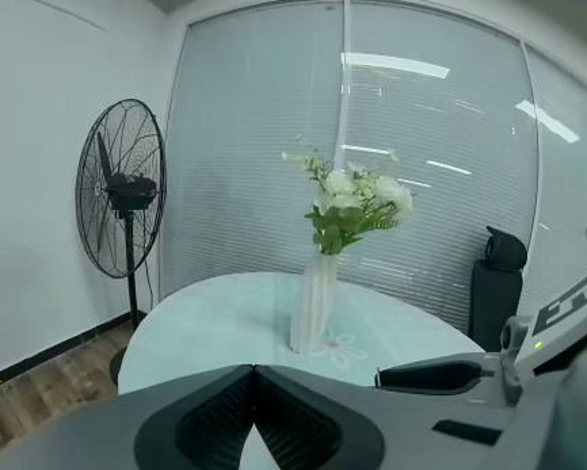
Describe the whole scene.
A gripper is in the foreground, facing a pale round table that holds white flowers in a white vase. Behind it are glass panels with closed blinds, with a black fan on the left and a black chair on the right. Part of another piece of robotic equipment shows at the right edge.
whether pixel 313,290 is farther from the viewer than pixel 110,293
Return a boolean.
False
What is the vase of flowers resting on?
The vase is standing on a round table with a pale covering.
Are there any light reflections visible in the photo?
Yes, bright strips of light are reflected in the glass panels.
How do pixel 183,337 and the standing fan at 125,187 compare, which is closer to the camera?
Pixel 183,337
